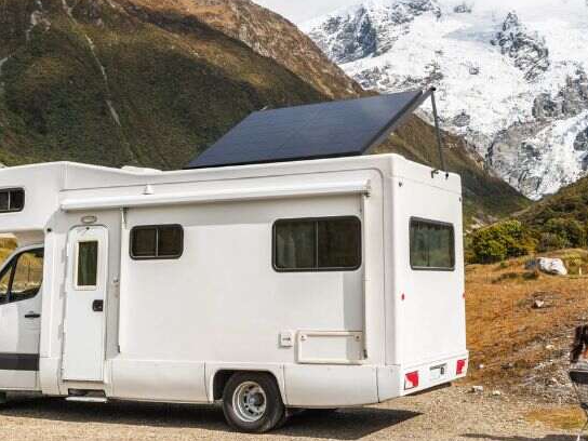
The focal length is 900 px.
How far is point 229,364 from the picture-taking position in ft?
35.5

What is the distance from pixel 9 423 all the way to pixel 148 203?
11.0 ft

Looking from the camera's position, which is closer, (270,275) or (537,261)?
(270,275)

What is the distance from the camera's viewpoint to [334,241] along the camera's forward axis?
10.3 meters

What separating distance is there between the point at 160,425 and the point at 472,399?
4528 millimetres

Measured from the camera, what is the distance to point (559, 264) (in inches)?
926

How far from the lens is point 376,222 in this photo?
10.1m

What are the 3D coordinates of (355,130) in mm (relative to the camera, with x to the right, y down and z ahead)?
(778, -1152, 11448)

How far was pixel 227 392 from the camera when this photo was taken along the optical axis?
35.9 feet

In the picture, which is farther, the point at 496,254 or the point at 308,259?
the point at 496,254

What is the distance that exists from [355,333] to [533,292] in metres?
9.70

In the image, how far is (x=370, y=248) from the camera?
396 inches

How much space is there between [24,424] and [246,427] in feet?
10.1

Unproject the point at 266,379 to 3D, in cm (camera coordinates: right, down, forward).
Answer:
(-32, 187, 1072)

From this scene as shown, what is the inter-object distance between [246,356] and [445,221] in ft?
9.80

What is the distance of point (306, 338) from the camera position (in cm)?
1036

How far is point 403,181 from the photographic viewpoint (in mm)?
10262

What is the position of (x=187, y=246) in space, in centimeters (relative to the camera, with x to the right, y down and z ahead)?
(-131, 32, 1132)

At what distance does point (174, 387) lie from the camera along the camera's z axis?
1118 cm

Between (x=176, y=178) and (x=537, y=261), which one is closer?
(x=176, y=178)

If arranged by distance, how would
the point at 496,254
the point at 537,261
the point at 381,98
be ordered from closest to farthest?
the point at 381,98 → the point at 537,261 → the point at 496,254

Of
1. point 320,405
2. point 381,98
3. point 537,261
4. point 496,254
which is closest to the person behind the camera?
point 320,405

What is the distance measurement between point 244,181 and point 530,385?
5481mm
